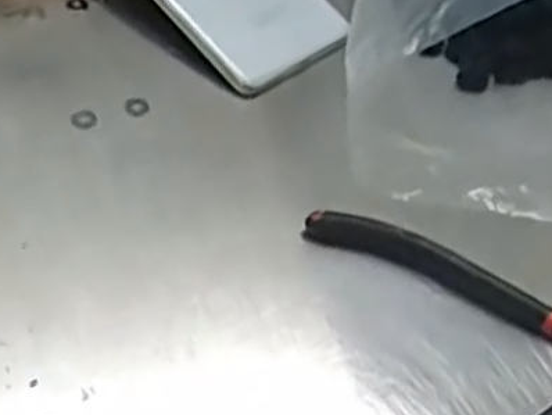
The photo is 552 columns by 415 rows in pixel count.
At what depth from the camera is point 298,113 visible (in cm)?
43.1

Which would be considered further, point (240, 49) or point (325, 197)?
point (240, 49)

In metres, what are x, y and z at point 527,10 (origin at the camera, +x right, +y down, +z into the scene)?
(0.129, -0.102, 0.492)

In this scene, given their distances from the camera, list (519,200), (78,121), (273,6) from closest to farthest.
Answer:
1. (519,200)
2. (78,121)
3. (273,6)

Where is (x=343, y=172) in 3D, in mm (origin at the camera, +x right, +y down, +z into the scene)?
(28, -15, 401)

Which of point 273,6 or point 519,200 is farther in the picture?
point 273,6

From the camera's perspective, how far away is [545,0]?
49.6 cm

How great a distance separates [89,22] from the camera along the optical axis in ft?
1.520

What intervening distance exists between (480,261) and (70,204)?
6.50 inches

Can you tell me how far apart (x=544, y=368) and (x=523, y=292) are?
29mm

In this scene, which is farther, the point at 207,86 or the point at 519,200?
the point at 207,86

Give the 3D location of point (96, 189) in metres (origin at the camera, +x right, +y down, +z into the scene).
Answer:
(-0.075, -0.007, 0.388)

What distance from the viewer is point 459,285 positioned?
14.55 inches

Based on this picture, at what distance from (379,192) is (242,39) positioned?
0.115 metres

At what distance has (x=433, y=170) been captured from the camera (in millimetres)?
398

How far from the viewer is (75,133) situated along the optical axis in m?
0.409

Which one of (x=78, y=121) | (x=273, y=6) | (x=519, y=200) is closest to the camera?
(x=519, y=200)

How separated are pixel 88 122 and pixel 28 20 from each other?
0.261 ft

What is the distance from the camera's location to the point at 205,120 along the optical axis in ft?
1.393

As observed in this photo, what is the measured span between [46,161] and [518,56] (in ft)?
0.780

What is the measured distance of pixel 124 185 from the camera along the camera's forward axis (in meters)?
0.392

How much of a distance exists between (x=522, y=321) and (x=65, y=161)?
0.195m

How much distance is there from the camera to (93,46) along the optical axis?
0.450 m
